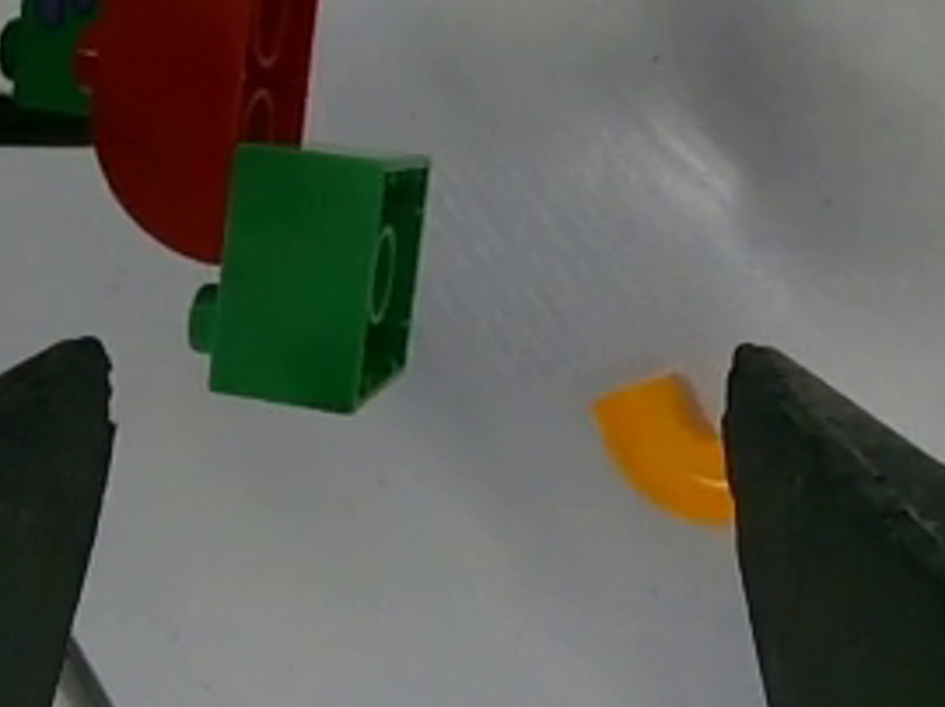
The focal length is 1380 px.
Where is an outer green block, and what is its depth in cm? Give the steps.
Location: (313, 281)
Opposite edges: (292, 404), (321, 153)
Apparent span = sqrt((321 - 292)^2 + (404 - 153)^2) = 253 px
Real span: about 3.1 cm
Distance = focal length * real span / apparent span = 1380 * 3.1 / 253 = 16.9 cm
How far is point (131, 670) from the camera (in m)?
0.364
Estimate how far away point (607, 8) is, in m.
0.280
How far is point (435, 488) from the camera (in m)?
0.310
